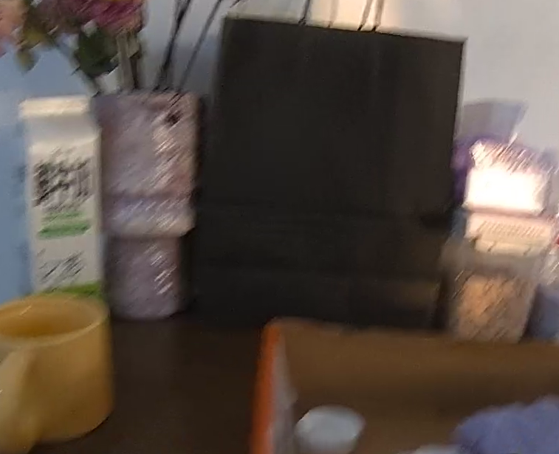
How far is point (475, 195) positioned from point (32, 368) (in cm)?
43.3

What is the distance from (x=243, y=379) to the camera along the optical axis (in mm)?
458

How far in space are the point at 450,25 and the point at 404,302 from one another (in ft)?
1.16

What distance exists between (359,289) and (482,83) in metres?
0.32

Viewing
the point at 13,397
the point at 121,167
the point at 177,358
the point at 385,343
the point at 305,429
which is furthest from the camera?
the point at 121,167

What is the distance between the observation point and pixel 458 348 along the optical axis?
0.39 m

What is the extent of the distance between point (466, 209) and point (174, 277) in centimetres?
31.7

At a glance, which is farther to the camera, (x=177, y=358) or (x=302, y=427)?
(x=177, y=358)

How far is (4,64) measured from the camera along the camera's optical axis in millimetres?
643

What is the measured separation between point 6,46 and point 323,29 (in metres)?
0.31

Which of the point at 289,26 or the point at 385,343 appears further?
the point at 289,26

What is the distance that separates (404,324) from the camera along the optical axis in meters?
0.58

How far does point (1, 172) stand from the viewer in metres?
0.67

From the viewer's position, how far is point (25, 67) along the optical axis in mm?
484

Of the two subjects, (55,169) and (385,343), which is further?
(55,169)

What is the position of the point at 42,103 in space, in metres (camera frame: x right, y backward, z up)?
(-0.233, -0.504, 0.129)

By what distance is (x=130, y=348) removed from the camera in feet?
1.66

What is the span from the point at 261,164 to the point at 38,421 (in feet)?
1.09

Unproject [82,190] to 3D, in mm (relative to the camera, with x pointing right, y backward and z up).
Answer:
(-192, -516, 41)

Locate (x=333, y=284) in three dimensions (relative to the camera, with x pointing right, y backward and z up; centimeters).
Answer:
(5.6, -57.6, -6.0)

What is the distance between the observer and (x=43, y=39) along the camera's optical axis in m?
0.49

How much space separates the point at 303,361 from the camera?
39.9 cm

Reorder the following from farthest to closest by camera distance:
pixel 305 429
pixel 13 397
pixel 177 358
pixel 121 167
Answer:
pixel 121 167 > pixel 177 358 > pixel 305 429 > pixel 13 397
